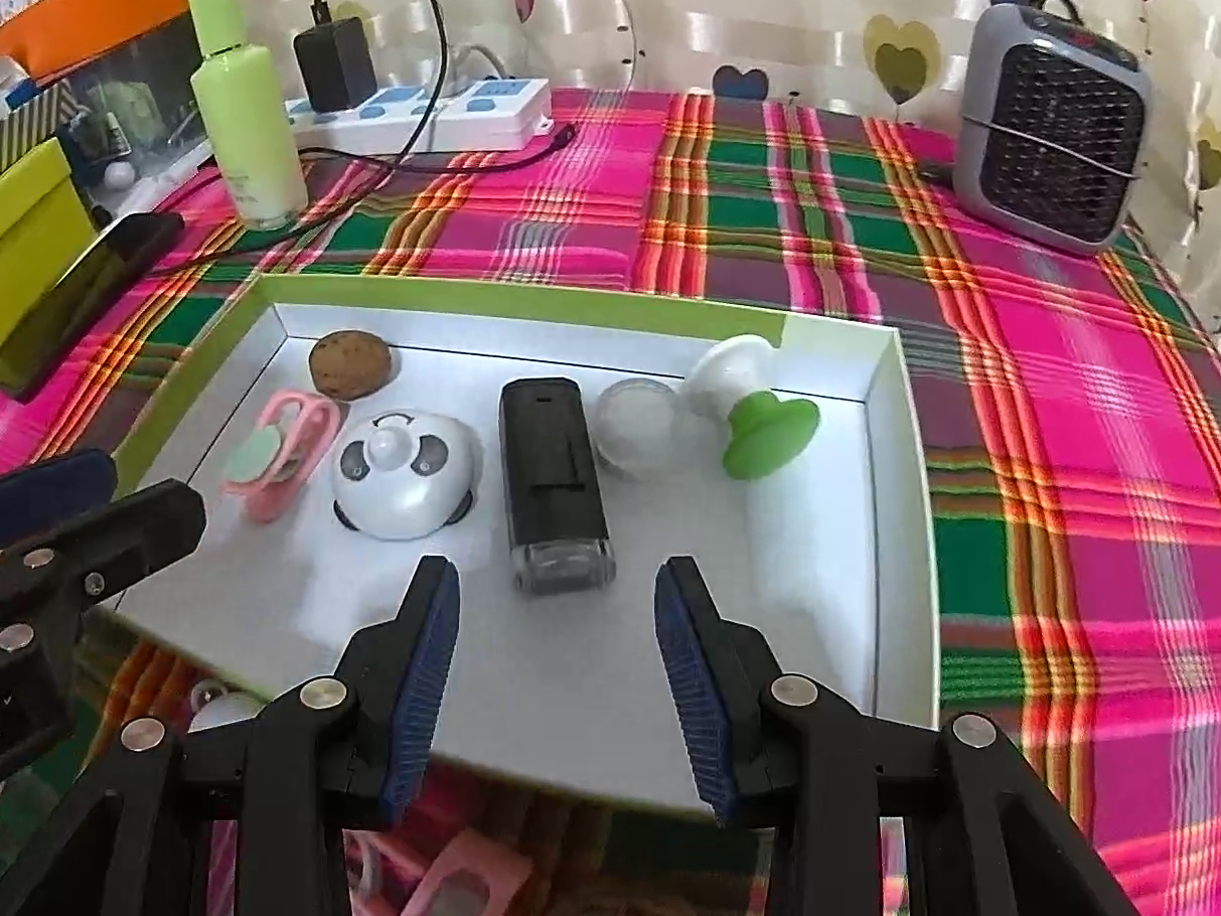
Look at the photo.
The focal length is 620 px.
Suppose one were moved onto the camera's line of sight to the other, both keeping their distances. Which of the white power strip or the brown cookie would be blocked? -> the white power strip
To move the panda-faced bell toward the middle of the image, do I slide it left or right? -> right
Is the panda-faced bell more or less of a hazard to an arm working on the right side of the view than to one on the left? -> less
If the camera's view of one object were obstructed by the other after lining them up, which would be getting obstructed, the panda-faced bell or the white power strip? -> the white power strip
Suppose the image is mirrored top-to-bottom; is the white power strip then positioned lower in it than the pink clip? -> yes
